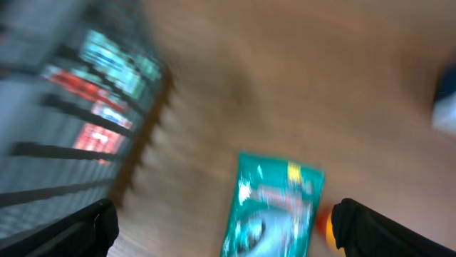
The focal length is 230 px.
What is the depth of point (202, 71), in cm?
41.4
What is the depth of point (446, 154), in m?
0.389
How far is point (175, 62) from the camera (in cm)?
41.7
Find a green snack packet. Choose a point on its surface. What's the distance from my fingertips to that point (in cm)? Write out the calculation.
Where the fingertips would meet: pixel (226, 211), depth ≈ 9.5 cm
Green snack packet: pixel (279, 186), depth ≈ 35.7 cm
Ahead = object depth − fingertip depth = 35.7 − 9.5 = 26.2 cm
Right of the fingertips ≈ 8.0 cm
Down from the fingertips ≈ 5.5 cm
Straight-line distance = √(ahead² + right² + down²) = √(26.2² + 8.0² + 5.5²) = 27.9 cm
